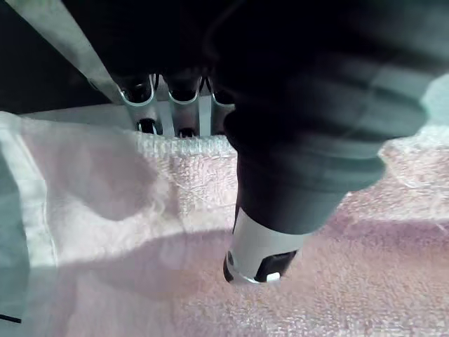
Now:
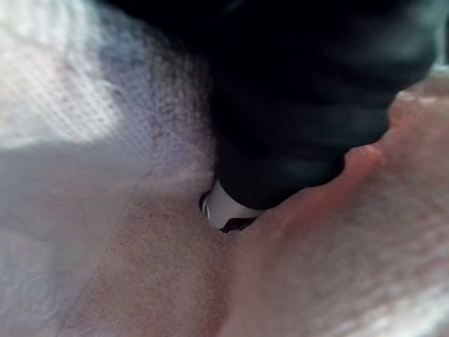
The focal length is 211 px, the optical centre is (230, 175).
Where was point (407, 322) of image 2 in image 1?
out of view
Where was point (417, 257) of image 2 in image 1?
out of view
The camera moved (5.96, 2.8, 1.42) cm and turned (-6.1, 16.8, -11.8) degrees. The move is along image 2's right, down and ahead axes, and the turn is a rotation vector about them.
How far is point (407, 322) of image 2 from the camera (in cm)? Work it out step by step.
Match in image 1: out of view, so can't triangulate
Estimated depth ≈ 6.3 cm
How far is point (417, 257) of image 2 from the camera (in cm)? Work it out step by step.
Match in image 1: out of view, so can't triangulate
Estimated depth ≈ 6.2 cm
